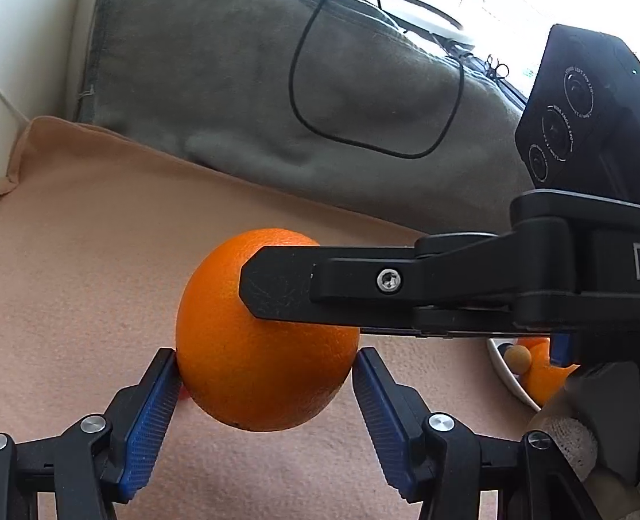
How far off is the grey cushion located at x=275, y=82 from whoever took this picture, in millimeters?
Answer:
About 265 mm.
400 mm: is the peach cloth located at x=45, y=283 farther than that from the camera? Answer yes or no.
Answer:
no
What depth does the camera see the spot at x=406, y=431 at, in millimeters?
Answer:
Estimated at 76 mm.
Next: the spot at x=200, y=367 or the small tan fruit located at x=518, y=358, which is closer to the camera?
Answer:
I'd say the spot at x=200, y=367.
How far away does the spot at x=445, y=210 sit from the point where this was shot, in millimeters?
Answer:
Depth: 346 mm.
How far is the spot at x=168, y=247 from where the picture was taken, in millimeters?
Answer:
233 mm or so.
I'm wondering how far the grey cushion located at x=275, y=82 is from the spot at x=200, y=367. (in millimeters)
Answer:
roughly 247 mm
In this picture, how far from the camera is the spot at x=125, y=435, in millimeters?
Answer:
Roughly 65 mm from the viewpoint.
